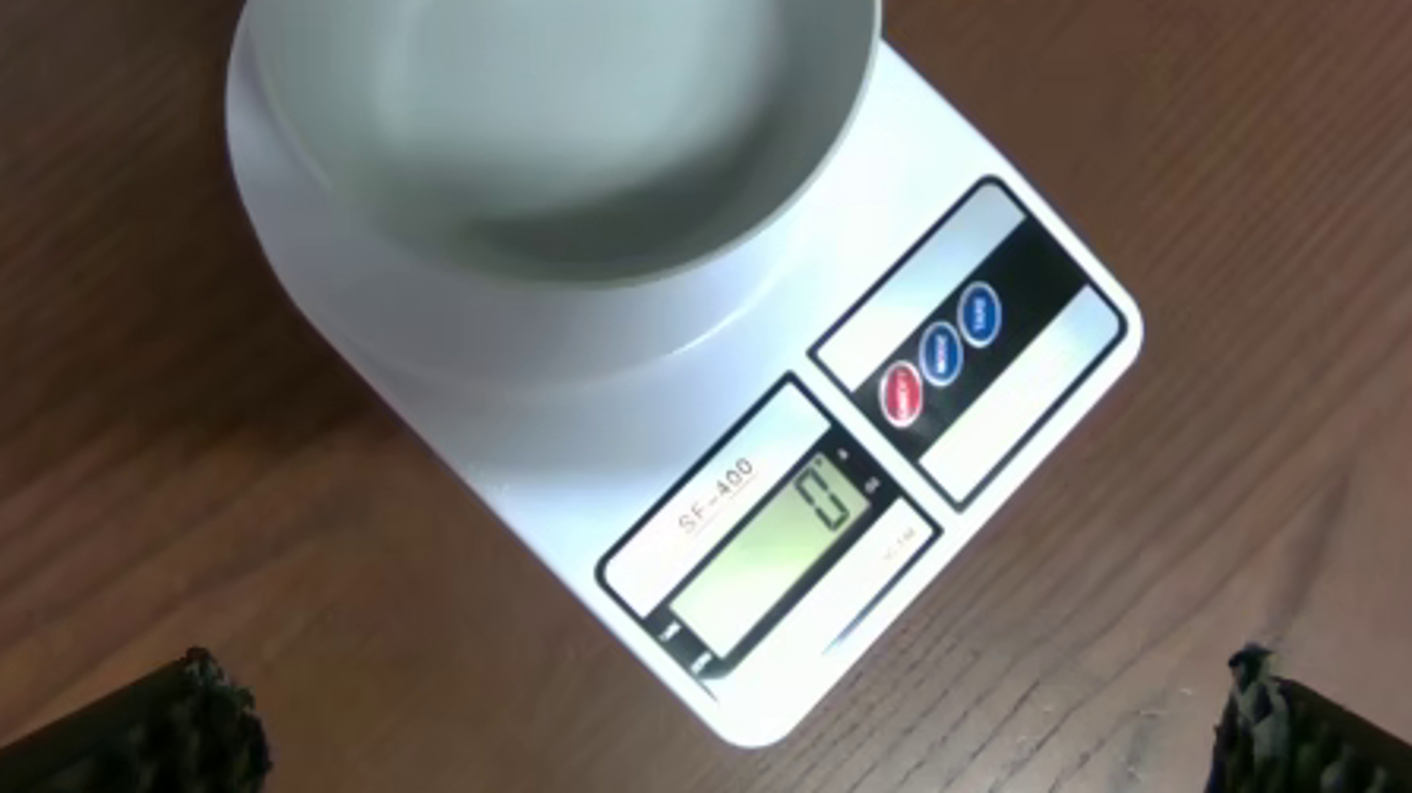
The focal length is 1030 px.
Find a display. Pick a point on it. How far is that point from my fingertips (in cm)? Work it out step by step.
Where the fingertips would meet: at (733, 734), depth ≈ 9.5 cm
Display: at (816, 507), depth ≈ 24.9 cm
Ahead = object depth − fingertip depth = 24.9 − 9.5 = 15.4 cm
Right of the fingertips ≈ 1.8 cm
Down from the fingertips ≈ -0.1 cm
Total distance = √(ahead² + right² + down²) = √(15.4² + 1.8² + (-0.1)²) = 15.5 cm
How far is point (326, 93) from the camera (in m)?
0.203
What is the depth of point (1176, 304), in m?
0.282
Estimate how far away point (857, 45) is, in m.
0.202
